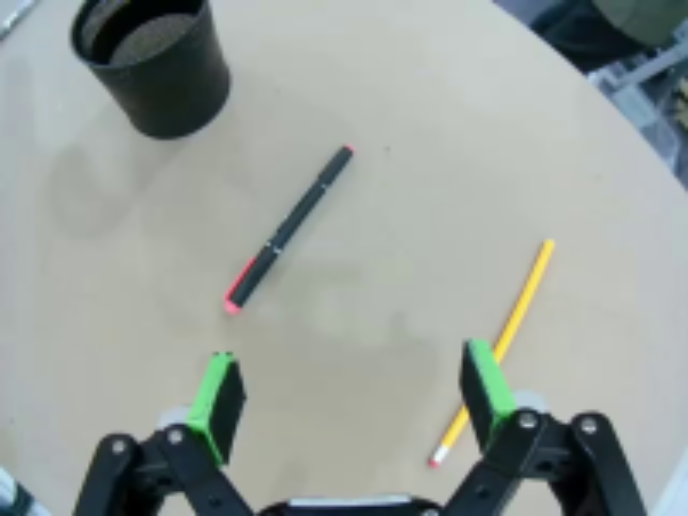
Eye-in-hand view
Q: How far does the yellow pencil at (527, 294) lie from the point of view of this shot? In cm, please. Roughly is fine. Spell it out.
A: Twenty-six centimetres
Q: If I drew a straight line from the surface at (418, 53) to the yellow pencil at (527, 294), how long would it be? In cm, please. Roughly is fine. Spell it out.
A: Twenty centimetres
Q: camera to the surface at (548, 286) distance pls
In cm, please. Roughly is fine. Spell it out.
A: Twenty-seven centimetres
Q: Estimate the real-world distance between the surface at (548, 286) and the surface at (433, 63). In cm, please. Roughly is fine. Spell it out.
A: Nineteen centimetres
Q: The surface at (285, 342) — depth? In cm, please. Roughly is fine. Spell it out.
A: Twenty-four centimetres
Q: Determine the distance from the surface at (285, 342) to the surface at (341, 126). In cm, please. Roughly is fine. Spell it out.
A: Fifteen centimetres
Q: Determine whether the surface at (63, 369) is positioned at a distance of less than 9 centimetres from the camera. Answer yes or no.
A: No
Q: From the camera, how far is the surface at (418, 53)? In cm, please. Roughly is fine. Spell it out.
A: Twenty-seven centimetres
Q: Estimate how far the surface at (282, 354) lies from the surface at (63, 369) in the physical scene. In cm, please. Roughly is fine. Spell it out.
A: Sixteen centimetres
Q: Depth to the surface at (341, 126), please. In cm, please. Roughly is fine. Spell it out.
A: Twenty-six centimetres
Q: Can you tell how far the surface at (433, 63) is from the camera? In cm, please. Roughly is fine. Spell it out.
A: Twenty-seven centimetres
